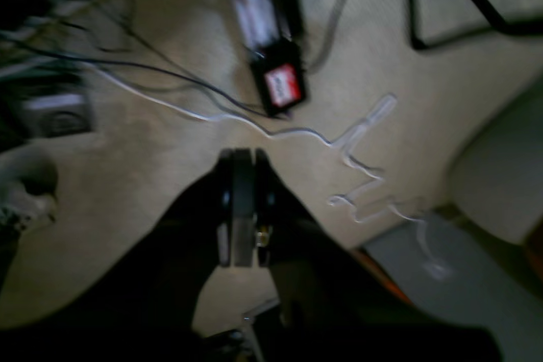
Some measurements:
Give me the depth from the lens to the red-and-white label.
0.576 m.
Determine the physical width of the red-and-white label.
0.063 m.
